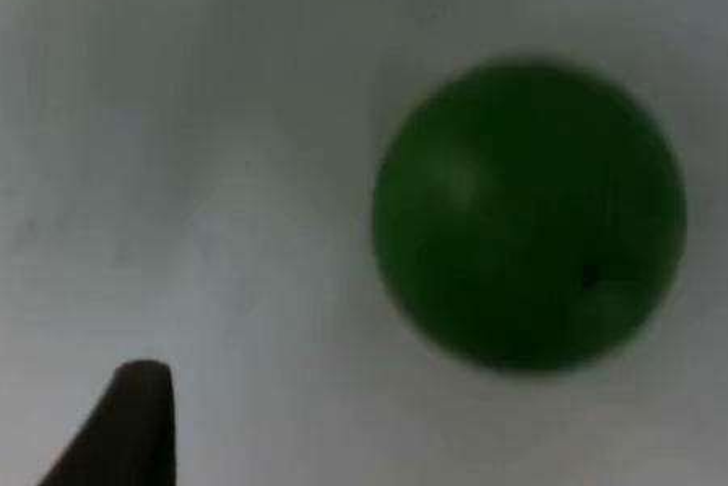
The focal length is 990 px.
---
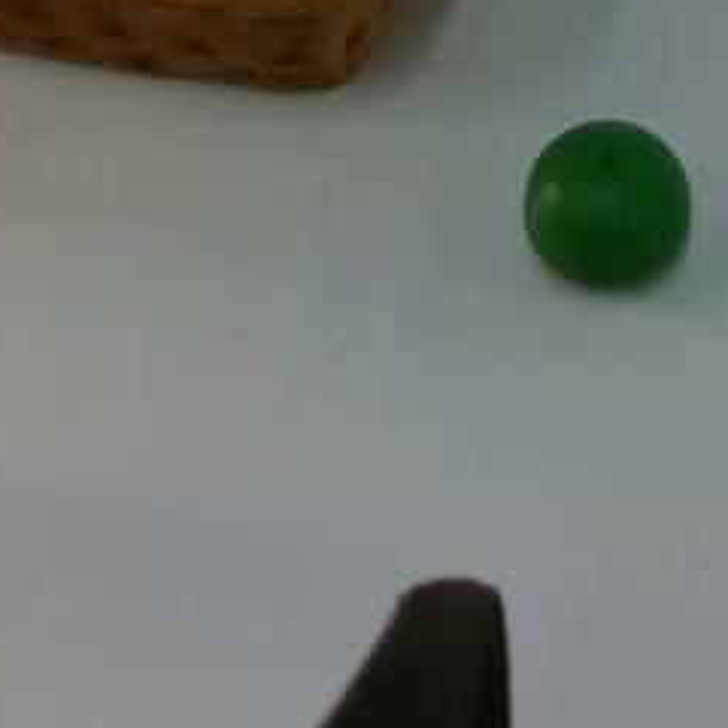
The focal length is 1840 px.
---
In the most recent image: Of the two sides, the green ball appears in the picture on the right.
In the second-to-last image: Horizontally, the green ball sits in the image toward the right.
